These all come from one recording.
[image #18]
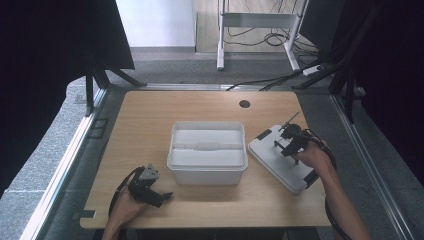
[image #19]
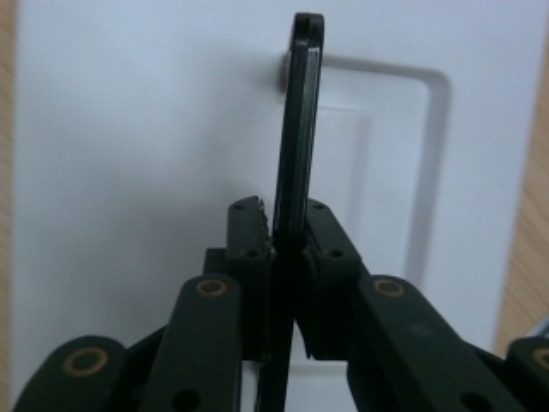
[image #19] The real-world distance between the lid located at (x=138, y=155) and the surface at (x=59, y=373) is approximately 10.3 cm.
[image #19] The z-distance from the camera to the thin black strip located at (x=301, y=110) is 8.0 cm.
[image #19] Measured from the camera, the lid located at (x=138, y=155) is 14.1 cm away.
